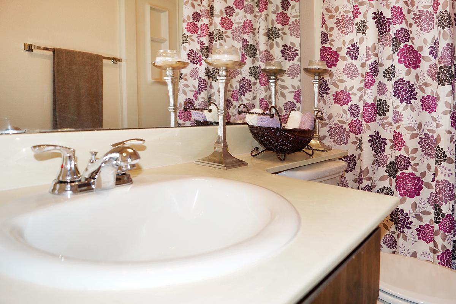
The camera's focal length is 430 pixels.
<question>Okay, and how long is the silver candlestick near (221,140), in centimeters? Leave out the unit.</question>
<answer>28.6</answer>
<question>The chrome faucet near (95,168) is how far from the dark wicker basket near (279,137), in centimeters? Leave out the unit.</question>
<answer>56.1</answer>
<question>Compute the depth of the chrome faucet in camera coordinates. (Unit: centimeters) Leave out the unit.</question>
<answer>82.3</answer>
